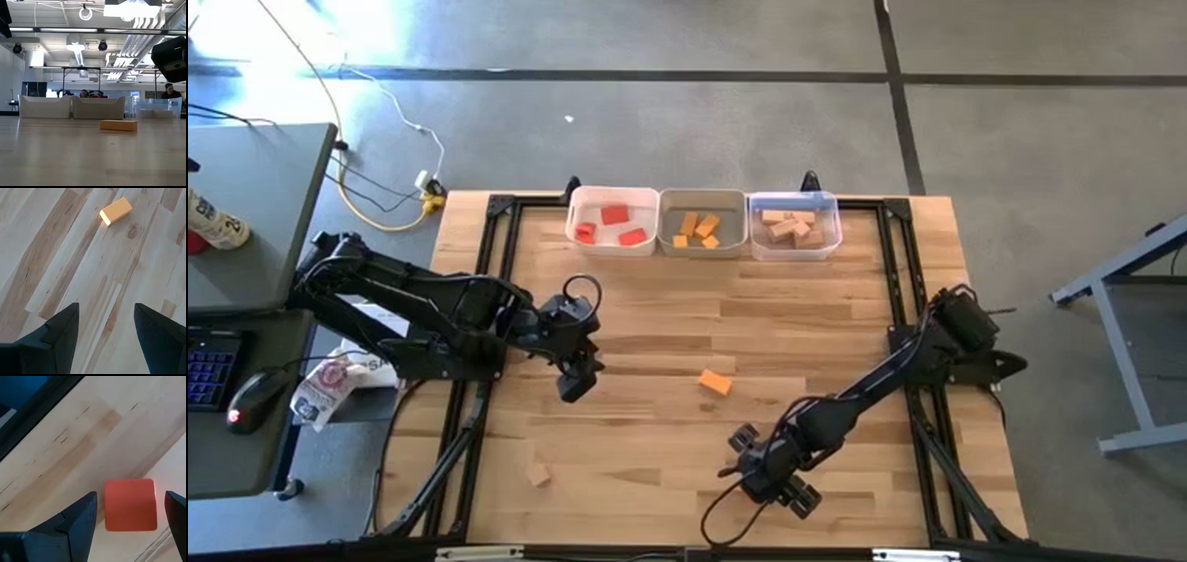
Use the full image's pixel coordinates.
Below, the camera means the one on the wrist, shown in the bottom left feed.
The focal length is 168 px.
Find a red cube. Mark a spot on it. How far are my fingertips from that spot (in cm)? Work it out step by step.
Where the fingertips would meet: at (132, 498), depth ≈ 10.9 cm
Red cube: at (130, 504), depth ≈ 9.9 cm
Forward = object depth − fingertip depth = 9.9 − 10.9 = -1.0 cm
Right of the fingertips ≈ -0.2 cm
Down from the fingertips ≈ 0.2 cm
Straight-line distance = √(forward² + right² + down²) = √((-1.0)² + (-0.2)² + 0.2²) = 1.0 cm
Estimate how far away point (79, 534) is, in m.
0.071
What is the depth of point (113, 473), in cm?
13.0
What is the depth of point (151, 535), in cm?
12.2
